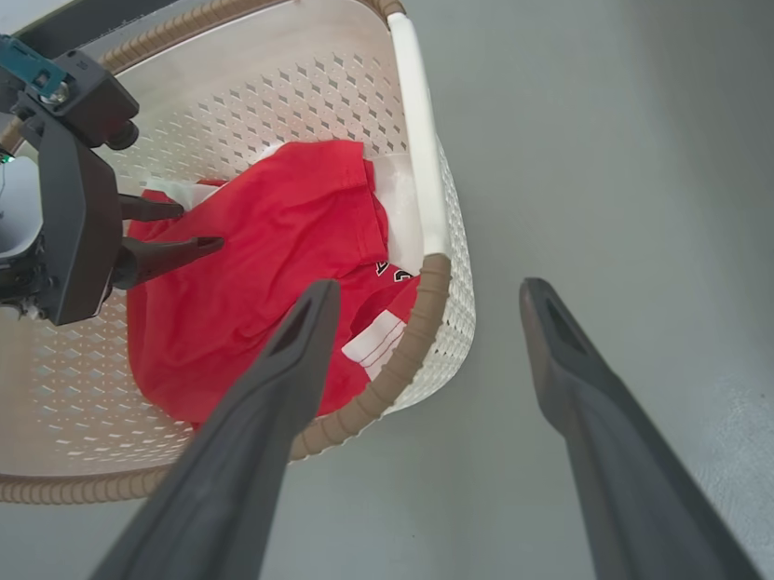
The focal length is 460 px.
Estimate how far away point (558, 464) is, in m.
0.278
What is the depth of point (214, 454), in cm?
6.9
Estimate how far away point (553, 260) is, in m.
0.309
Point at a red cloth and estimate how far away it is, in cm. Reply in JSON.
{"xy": [298, 218], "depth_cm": 31.1}
